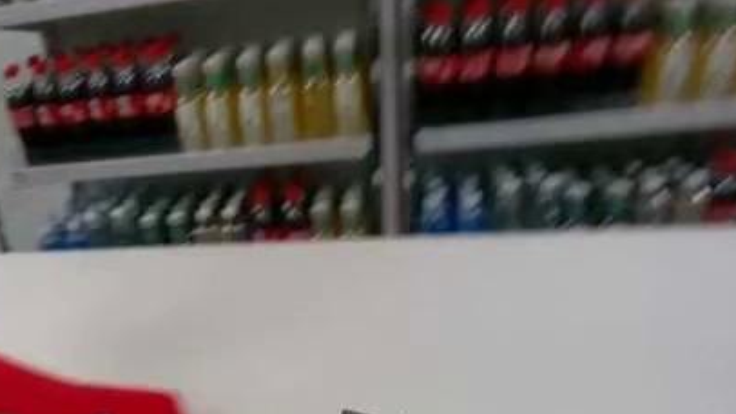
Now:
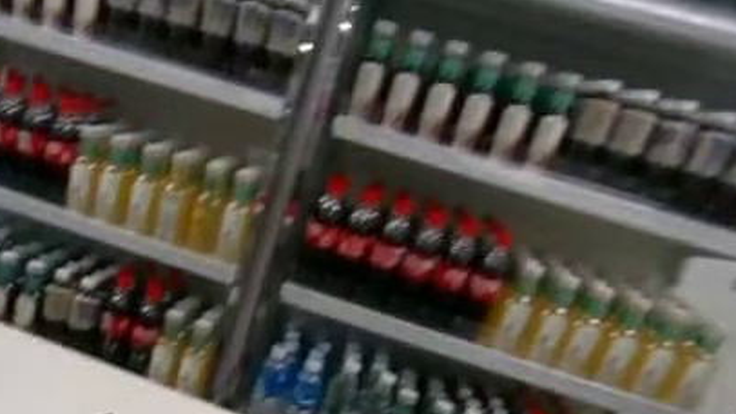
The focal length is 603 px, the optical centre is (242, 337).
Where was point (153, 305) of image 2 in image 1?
[296, 208]
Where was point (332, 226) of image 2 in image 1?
[448, 55]
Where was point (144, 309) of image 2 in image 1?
[289, 214]
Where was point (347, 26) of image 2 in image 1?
out of view
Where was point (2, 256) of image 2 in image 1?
[142, 222]
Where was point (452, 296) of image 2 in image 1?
[596, 73]
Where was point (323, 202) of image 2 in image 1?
[429, 35]
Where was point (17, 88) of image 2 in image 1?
[95, 60]
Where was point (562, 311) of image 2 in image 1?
[729, 34]
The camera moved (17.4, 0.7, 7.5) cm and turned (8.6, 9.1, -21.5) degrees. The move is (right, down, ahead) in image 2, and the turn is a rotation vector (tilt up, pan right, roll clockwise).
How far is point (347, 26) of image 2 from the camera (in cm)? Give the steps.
Same point in image 1: out of view, so can't triangulate
Depth ~ 105.0 cm
